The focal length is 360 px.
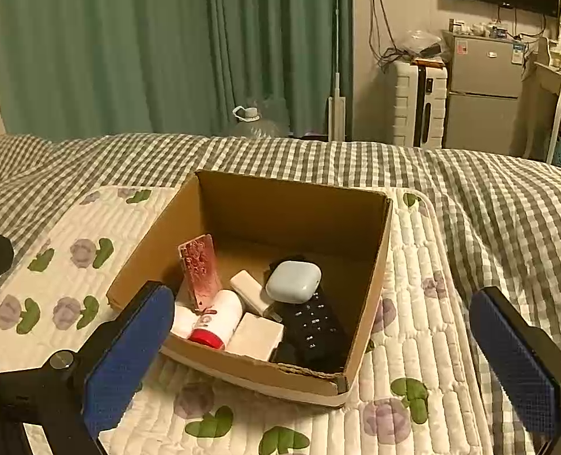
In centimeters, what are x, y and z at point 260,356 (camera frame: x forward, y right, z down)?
(32.0, -2.1, 12.2)

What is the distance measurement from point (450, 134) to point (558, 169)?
1.280 metres

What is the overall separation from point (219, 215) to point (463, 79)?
62.54 inches

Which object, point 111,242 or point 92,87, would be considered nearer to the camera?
point 111,242

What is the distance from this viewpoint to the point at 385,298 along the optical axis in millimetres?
363

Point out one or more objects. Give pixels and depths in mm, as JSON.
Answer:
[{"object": "flowered quilt", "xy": [220, 447], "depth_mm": 271}]

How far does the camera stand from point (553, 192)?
33.8 centimetres

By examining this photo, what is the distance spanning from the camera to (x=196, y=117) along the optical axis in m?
2.035

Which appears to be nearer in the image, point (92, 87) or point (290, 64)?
point (92, 87)

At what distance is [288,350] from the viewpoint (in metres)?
0.306

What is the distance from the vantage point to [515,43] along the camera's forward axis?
1.302 meters

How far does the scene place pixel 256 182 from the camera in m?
0.374

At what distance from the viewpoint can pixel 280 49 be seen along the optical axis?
2.047 m

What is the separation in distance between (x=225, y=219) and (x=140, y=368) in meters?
0.355

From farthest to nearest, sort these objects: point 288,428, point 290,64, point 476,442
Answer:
point 290,64, point 288,428, point 476,442

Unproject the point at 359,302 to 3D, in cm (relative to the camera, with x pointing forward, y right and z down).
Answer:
(36.2, 8.1, 8.1)

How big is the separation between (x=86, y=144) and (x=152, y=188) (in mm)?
314

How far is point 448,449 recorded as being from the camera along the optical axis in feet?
0.739
